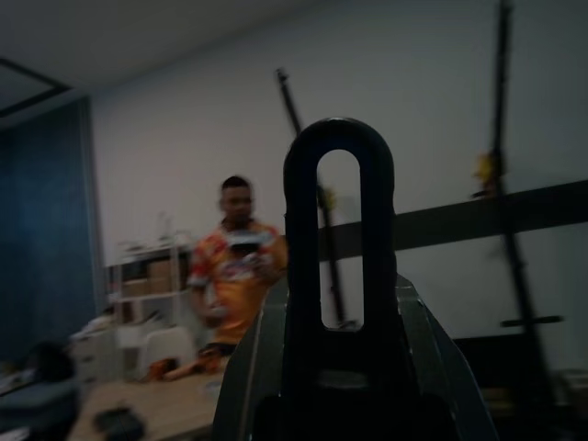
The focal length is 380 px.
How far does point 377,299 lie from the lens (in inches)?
3.36

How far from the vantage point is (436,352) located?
0.07 metres

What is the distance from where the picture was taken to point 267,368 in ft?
0.23

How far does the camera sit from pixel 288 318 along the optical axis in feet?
0.27

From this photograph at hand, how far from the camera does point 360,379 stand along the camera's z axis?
79mm

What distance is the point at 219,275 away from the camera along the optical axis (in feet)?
4.93

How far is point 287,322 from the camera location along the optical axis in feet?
0.26

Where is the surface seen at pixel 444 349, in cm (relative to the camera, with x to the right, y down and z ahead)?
(2.9, 2.5, 7.3)

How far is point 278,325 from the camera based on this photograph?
78 mm

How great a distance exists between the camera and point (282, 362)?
0.229 feet
